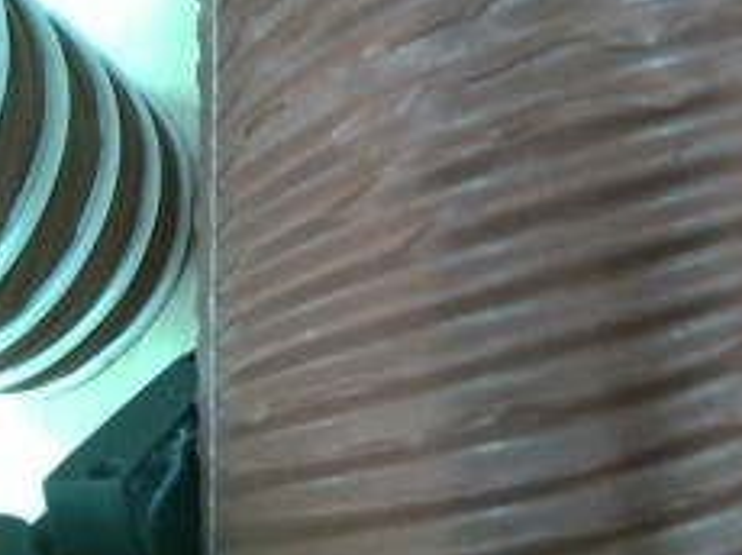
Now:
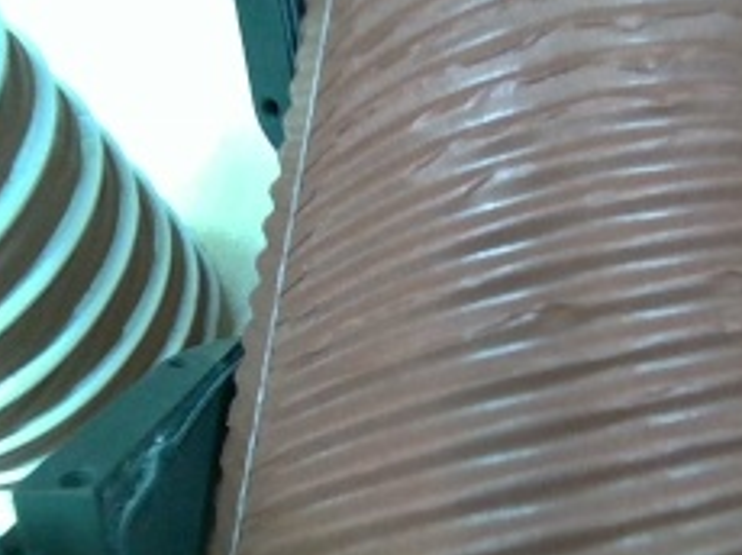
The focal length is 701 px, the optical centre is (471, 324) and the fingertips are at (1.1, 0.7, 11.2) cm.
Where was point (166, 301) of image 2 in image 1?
[122, 188]
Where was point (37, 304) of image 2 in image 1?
out of view
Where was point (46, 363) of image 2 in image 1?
out of view
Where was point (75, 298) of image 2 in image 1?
[8, 201]
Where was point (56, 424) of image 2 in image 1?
[20, 336]
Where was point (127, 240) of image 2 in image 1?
[60, 124]
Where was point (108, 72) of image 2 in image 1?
out of view
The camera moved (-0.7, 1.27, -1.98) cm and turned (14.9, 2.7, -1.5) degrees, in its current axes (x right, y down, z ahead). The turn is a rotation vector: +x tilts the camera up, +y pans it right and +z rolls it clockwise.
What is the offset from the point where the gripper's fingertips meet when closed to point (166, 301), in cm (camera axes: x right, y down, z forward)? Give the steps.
Match in image 1: (122, 188)
Lens distortion: small
Corrected for the turn = (122, 188) rotated by (-14.9, -2.7, 1.5) degrees = (88, 361)
Parallax in x = 88 − 166 = -78 px
Pixels from centre = 88 − 471 = -383 px
Depth = (focal length × move right − pixels from centre × move ahead) ÷ parallax = (701 × (-0.7) − (-383) × (-1.98)) ÷ (-78) = (-490.7 − 758.34) ÷ (-78) = -1249.04 ÷ (-78) = 16.0 cm
Right of the camera = (x − centre x) × depth ÷ focal length = (166 − 471) × 16.0 ÷ 701 = -7.0 cm
Down from the camera = (y − centre y) × depth ÷ focal length = (301 − 324) × 16.0 ÷ 701 = -0.5 cm
Offset = (right, down, depth) − fingertips = (-7.0, -0.5, 16.0) − (1.1, 0.7, 11.2) = (-8.1, -1.2, 4.8) cm
Is that point where the fingertips would close? no
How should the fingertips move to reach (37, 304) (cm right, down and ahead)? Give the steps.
Match in image 1: out of view, so can't triangulate
Depth ≈ 12.9 cm
Right of the camera = (x − centre x) × depth ÷ focal length = (37 − 471) × 12.9 ÷ 701 = -8.0 cm
Down from the camera = (y − centre y) × depth ÷ focal length = (304 − 324) × 12.9 ÷ 701 = -0.4 cm
Offset = (right, down, depth) − fingertips = (-8.0, -0.4, 12.9) − (1.1, 0.7, 11.2) = (-9.1, -1.1, 1.7) cm
Is that point where the fingertips would close? no
